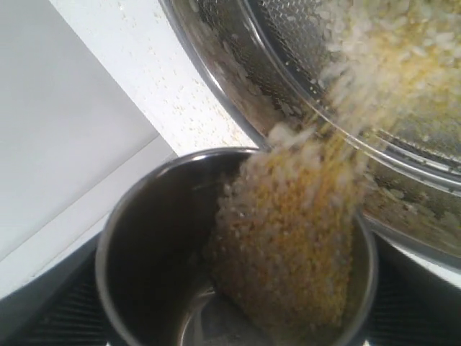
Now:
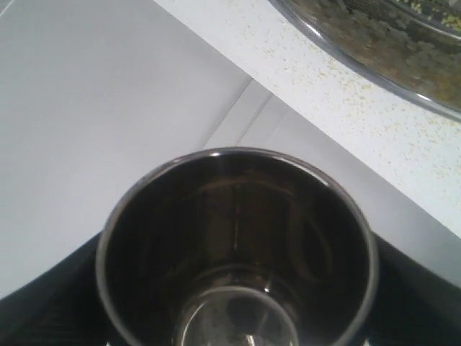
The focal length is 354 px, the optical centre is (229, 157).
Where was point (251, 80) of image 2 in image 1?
[157, 136]
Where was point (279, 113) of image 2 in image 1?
hidden
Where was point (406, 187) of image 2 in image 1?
hidden
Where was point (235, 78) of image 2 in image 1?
[141, 130]
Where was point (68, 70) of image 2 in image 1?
out of view
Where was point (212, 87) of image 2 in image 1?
[114, 132]
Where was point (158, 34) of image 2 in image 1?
[68, 65]
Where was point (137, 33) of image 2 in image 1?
[45, 57]
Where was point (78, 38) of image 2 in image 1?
out of view
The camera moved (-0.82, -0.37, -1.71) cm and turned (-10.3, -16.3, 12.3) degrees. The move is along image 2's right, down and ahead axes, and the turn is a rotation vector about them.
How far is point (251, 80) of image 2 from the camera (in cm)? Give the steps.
In image 1: (157, 136)
Lens distortion: small
Corrected for the turn = (157, 136) rotated by (10.3, 16.3, -12.3) degrees = (248, 77)
Shift in x = 248 - 251 = -3 px, too small to triangulate
Depth ~ 89.2 cm
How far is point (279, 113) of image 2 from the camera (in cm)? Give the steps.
In image 1: hidden, so can't triangulate
Depth ~ 90.0 cm
